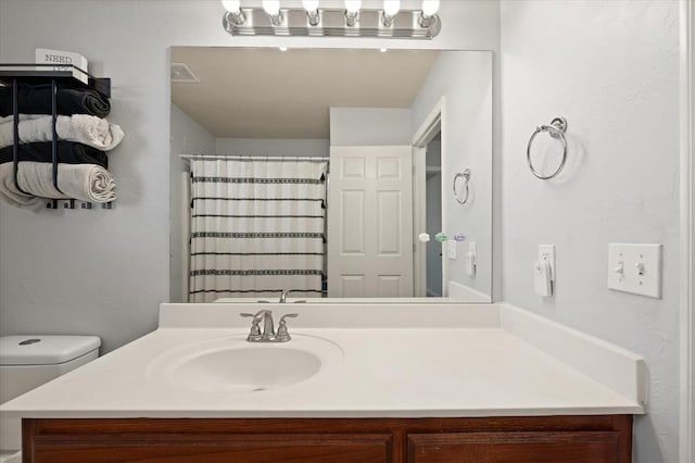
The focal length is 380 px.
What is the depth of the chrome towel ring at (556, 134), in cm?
104.4
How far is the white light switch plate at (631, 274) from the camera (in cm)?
78.3
